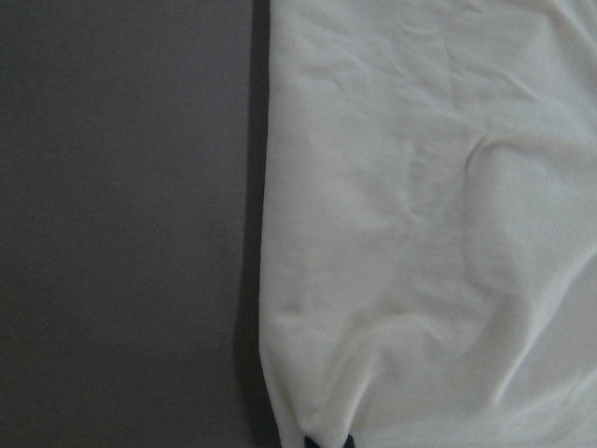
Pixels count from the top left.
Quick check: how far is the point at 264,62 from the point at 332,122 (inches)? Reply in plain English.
The segment joining the point at 264,62 and the point at 332,122 has a length of 1.4in.
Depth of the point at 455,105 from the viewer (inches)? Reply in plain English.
In camera coordinates, the point at 455,105 has a depth of 7.4in.
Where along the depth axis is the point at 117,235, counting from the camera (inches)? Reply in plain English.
The point at 117,235 sits 5.8in from the camera.
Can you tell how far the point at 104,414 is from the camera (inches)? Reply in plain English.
The photo places the point at 104,414 at a depth of 5.5in.
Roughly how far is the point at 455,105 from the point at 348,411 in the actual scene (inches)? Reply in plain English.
A string stretched from the point at 455,105 to the point at 348,411 would measure 5.2in.
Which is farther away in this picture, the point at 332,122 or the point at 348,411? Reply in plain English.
Depth comparison of the point at 332,122 and the point at 348,411: the farther is the point at 332,122.
